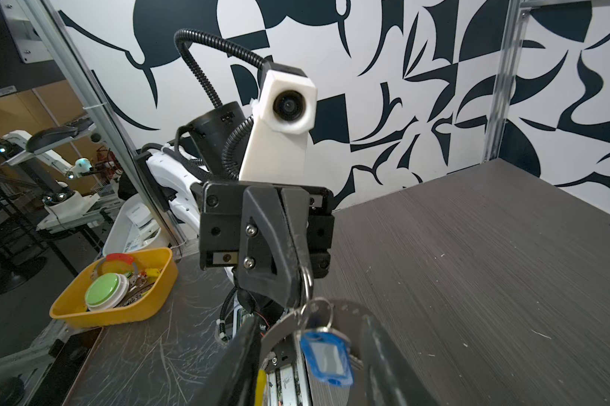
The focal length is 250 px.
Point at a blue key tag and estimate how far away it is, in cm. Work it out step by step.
Position in the image: (324, 343)
Opposite edges: (306, 359), (349, 339)
Span in the image = sqrt((349 - 306)**2 + (359 - 339)**2) = 47 px
Actual span ~ 2.2 cm
Distance = focal length * actual span / span in the image = 250 * 2.2 / 47 = 11.7 cm
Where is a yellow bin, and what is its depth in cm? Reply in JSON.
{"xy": [69, 309], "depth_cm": 56.7}
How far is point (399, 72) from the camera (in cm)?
66.4
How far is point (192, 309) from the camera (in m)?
0.56
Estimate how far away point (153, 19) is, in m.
0.51
